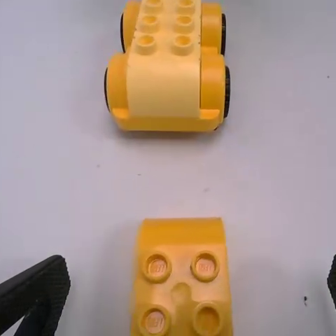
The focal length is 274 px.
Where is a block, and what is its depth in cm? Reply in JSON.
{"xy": [182, 287], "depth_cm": 8.7}
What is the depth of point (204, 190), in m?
0.131
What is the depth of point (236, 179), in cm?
13.4
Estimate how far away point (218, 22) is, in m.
0.148
